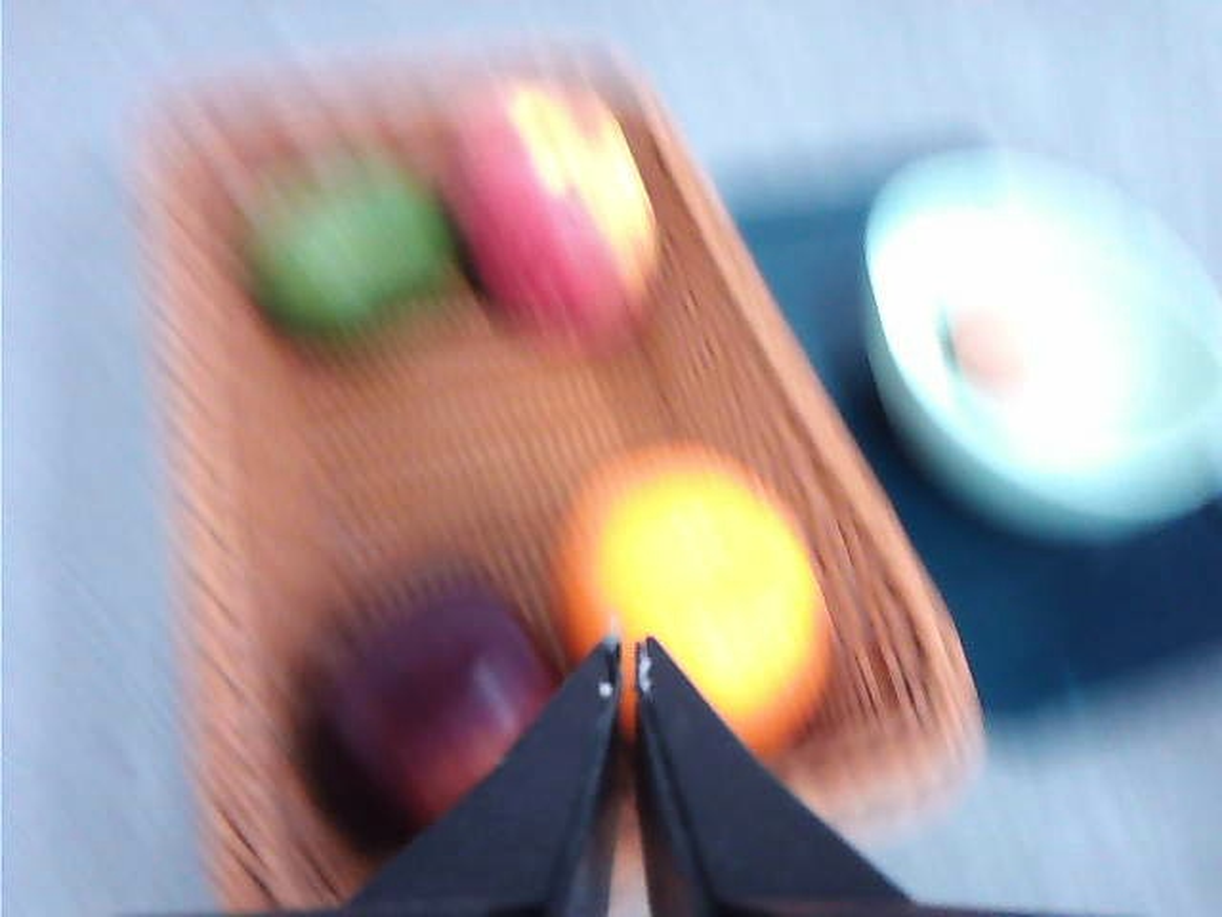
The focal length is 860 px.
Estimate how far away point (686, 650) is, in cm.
23.2
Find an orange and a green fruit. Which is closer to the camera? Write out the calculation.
Orange: pixel (680, 553), depth ≈ 24.8 cm
Green fruit: pixel (350, 239), depth ≈ 31.0 cm
Depths: 24.8 < 31.0
Closer to the camera: orange
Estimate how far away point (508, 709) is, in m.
0.218
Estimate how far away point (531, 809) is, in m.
0.081
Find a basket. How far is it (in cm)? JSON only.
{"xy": [325, 469], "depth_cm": 31.3}
